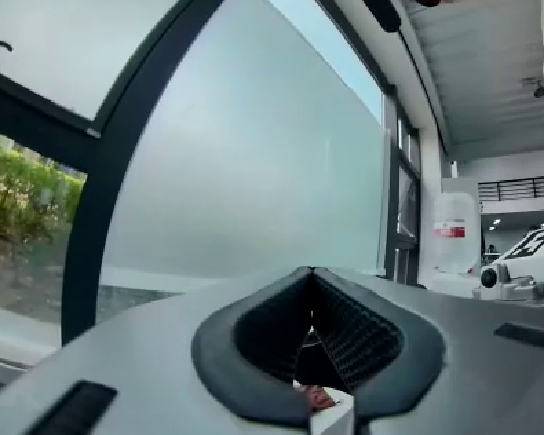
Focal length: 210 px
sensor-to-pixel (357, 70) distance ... 132.6 cm.
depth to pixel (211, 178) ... 67.7 cm.
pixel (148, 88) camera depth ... 43.9 cm.
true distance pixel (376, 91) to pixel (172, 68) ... 188.7 cm.
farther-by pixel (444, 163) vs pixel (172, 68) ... 188.9 cm.
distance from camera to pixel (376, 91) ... 158.0 cm.
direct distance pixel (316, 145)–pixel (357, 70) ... 101.2 cm.
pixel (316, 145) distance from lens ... 98.7 cm.
